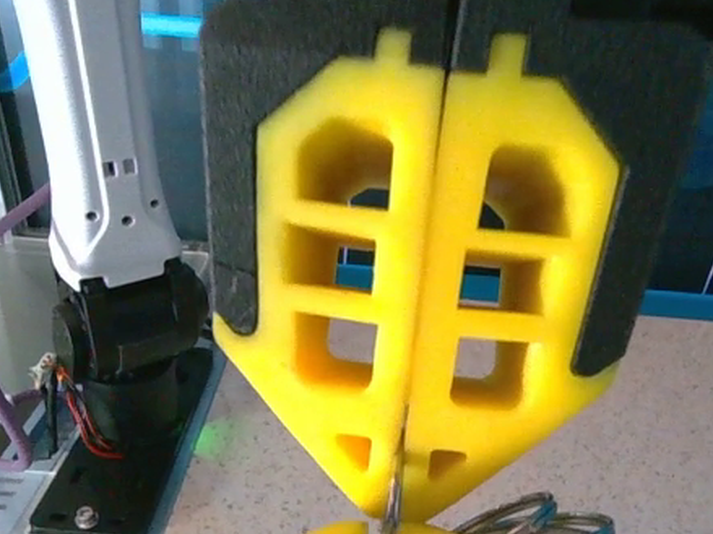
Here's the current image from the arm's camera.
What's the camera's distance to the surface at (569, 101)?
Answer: about 6.6cm
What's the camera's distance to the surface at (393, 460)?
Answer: about 8.4cm
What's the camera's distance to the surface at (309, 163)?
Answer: about 7.4cm
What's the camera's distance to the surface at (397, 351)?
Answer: about 7.8cm
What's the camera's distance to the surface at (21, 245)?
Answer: about 71.5cm
